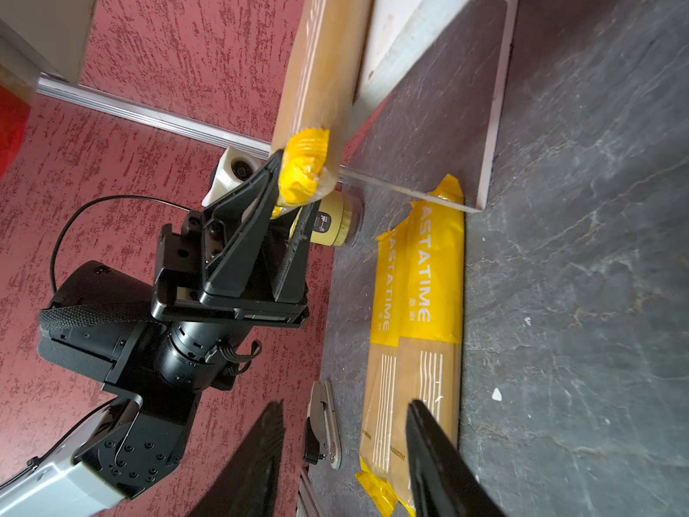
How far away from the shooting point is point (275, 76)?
590 mm

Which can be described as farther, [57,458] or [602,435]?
[57,458]

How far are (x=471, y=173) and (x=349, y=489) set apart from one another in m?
0.434

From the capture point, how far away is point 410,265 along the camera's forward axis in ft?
1.055

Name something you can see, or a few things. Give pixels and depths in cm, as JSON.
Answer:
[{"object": "yellow bag", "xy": [319, 80], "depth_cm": 12.6}]

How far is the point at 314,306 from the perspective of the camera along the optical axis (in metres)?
0.773

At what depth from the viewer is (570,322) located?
185 millimetres

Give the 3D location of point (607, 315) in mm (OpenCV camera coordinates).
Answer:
(149, 30, 168)

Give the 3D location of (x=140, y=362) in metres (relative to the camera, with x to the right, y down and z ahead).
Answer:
(-0.163, 0.077, 0.229)

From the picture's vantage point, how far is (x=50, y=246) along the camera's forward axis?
61.0 cm

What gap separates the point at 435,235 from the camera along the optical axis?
295 mm

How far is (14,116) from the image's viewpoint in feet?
0.506

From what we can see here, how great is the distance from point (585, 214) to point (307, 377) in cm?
66.9

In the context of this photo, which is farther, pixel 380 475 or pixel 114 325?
pixel 380 475

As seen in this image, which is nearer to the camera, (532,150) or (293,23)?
(532,150)

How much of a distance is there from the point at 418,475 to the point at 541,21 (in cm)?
33.2

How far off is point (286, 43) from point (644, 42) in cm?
51.1

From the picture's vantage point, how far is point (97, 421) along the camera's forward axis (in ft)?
0.799
